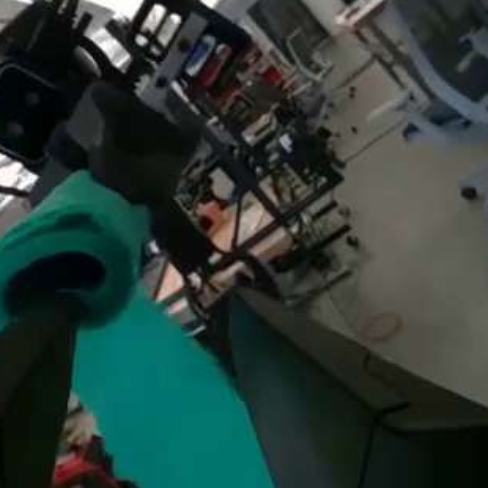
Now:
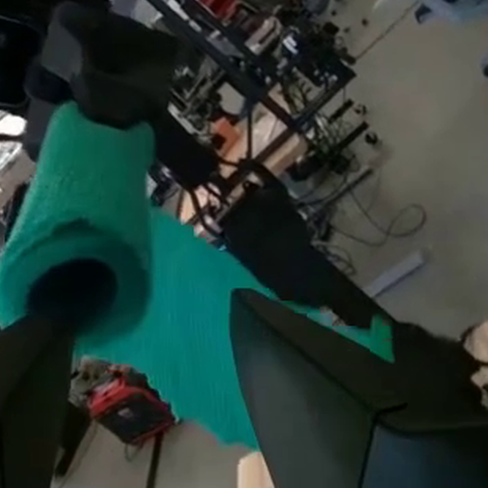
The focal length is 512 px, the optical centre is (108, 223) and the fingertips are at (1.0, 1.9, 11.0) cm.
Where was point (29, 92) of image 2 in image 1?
[48, 151]
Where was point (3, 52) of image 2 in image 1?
[33, 111]
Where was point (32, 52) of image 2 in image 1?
[59, 117]
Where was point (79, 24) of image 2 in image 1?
[108, 104]
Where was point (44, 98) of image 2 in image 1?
[61, 161]
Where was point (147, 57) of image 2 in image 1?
[163, 147]
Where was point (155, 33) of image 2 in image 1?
[175, 127]
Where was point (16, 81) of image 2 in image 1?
[39, 139]
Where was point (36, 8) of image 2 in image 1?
[72, 79]
